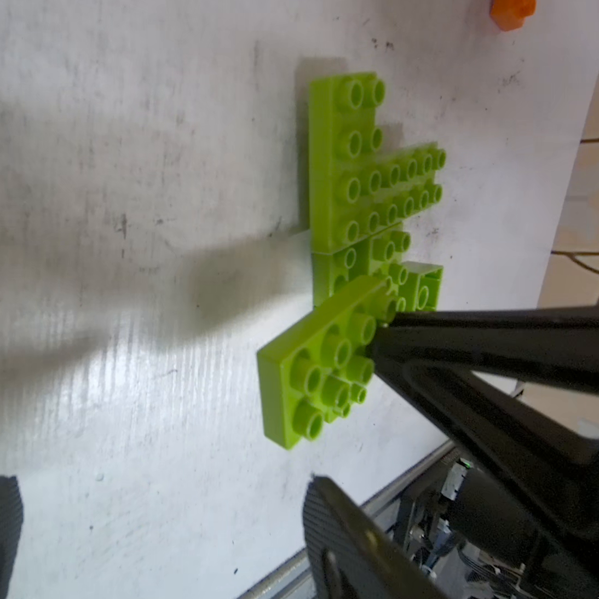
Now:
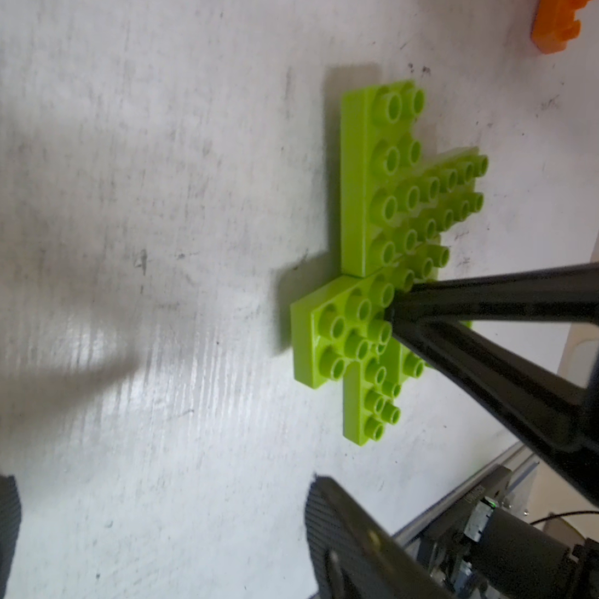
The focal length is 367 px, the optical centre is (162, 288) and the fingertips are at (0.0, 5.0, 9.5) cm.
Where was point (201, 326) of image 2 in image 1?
[181, 290]
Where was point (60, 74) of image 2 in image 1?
[37, 44]
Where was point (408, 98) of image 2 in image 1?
[370, 88]
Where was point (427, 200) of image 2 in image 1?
[388, 185]
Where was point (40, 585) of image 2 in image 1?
[36, 535]
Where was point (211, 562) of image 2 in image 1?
[199, 516]
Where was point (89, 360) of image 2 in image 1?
[75, 320]
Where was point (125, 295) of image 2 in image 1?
[107, 259]
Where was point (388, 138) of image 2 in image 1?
[351, 123]
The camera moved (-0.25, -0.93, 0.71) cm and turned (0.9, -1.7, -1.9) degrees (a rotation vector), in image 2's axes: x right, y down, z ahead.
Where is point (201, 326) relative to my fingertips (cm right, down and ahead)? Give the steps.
Match in image 1: (181, 290)
Lens distortion: small, but non-square pixels can throw off triangulation
Depth by eye: about 12.6 cm
Right of the camera = (x - centre x) * depth / focal length = (201 - 162) * 12.6 / 367 = 1.3 cm
Down from the camera = (y - centre y) * depth / focal length = (326 - 288) * 12.6 / 367 = 1.3 cm
From the fingertips = (right, down, depth) - fingertips = (1.3, 1.3, 12.6) - (0.0, 5.0, 9.5) = (1.3, -3.7, 3.1) cm
Is that point where the fingertips would close? no
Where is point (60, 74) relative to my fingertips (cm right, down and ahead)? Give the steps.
Match in image 1: (37, 44)
Lens distortion: small, but non-square pixels can throw off triangulation
Depth by eye: about 8.7 cm
Right of the camera: about -2.4 cm
Down from the camera: about -4.8 cm
From the fingertips = (right, down, depth) - fingertips = (-2.4, -4.8, 8.7) - (0.0, 5.0, 9.5) = (-2.4, -9.8, -0.8) cm
Is that point where the fingertips would close? no
